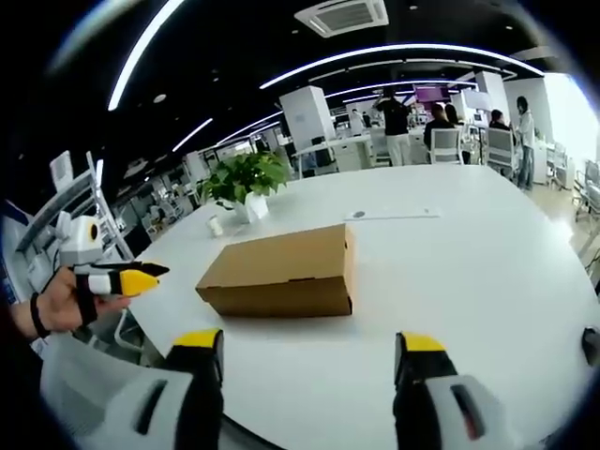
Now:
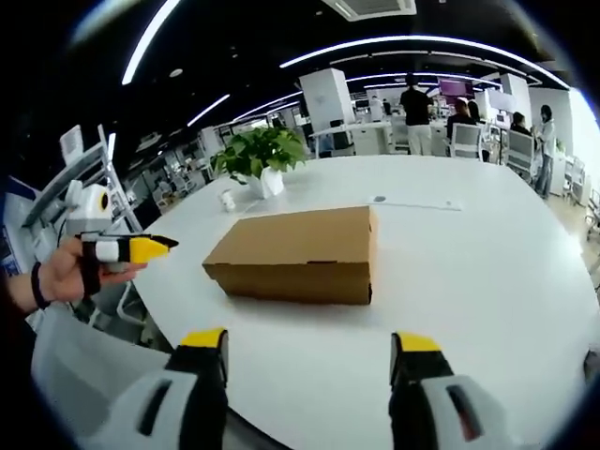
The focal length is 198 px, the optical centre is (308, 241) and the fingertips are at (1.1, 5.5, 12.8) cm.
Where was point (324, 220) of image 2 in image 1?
[304, 241]
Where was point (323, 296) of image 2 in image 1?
[308, 310]
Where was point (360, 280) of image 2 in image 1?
[339, 293]
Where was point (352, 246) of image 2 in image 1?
[329, 262]
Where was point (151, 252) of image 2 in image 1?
[141, 285]
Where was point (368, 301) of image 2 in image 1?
[350, 312]
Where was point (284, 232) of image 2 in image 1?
[268, 254]
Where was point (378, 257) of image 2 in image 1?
[356, 270]
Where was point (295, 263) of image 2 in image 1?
[280, 282]
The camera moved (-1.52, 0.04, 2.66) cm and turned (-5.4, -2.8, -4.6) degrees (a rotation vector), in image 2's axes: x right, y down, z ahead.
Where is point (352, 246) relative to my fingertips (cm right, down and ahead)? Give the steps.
Match in image 1: (329, 262)
Lens distortion: small
With the camera's turn undone = (329, 262) rotated by (5.4, 2.8, 4.6) degrees = (338, 245)
Shift in x = 338 - 352 = -14 px
Pixels from centre = 338 - 308 = 30 px
Depth = (focal length * move right - pixels from centre * move ahead) / shift = (198 * (-1.52) - 30 * 2.66) / (-14) = (-300.96 - 79.8) / (-14) = -380.76 / (-14) = 27.2 cm
Right of the camera: about 6.2 cm
Down from the camera: about 0.7 cm
Offset = (right, down, depth) - fingertips = (6.2, 0.7, 27.2) - (1.1, 5.5, 12.8) = (5.1, -4.8, 14.4) cm
Between the fingers? no
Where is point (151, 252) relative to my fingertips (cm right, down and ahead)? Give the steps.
Match in image 1: (141, 285)
Lens distortion: too large to triangulate
Depth: about 17.3 cm
Right of the camera: about -17.8 cm
Down from the camera: about 1.3 cm
Offset = (right, down, depth) - fingertips = (-17.8, 1.3, 17.3) - (1.1, 5.5, 12.8) = (-18.9, -4.2, 4.5) cm
Between the fingers? no
